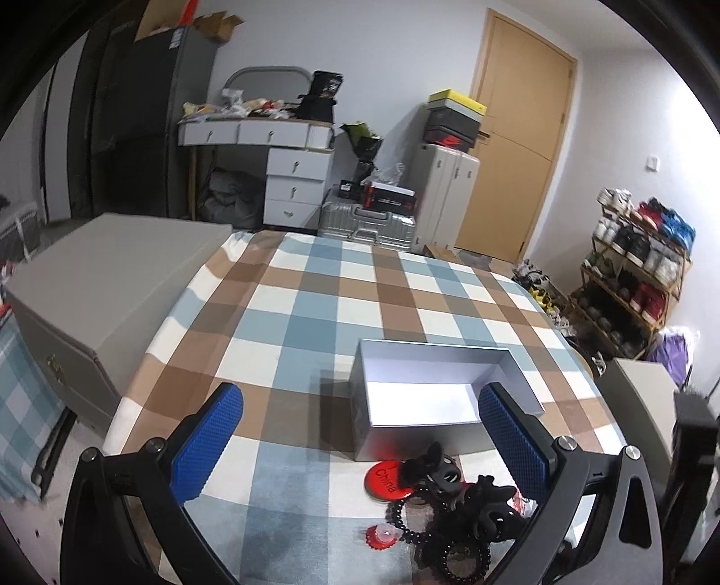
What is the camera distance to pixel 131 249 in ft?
1.10

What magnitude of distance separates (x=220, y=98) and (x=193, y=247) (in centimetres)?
184.1

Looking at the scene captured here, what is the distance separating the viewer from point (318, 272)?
0.47 meters

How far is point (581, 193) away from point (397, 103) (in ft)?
4.92

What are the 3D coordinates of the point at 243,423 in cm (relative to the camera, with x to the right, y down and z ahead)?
(-10.6, 10.5, 22.1)

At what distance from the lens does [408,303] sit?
447 millimetres

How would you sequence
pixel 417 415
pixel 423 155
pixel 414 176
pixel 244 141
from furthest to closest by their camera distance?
pixel 414 176 > pixel 423 155 > pixel 244 141 > pixel 417 415

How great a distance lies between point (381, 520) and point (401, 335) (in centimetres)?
24.3

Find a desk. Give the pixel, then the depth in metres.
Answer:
(270,135), 1.194 metres

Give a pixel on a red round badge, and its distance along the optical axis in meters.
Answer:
(383, 482), 0.194 meters

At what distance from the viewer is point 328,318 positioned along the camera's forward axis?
37.5cm

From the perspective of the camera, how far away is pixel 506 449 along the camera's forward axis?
7.7 centimetres

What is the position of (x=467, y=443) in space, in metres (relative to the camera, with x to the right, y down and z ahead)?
(0.098, 0.124, 0.219)

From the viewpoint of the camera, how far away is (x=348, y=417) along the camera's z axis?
0.25m

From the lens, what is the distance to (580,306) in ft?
4.13

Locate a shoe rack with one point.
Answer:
(630, 279)

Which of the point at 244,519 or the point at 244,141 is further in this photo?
the point at 244,141

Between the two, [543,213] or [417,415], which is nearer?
[417,415]

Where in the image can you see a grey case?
(113, 288)

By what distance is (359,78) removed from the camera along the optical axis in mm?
1367

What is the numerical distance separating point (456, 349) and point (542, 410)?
0.12 metres
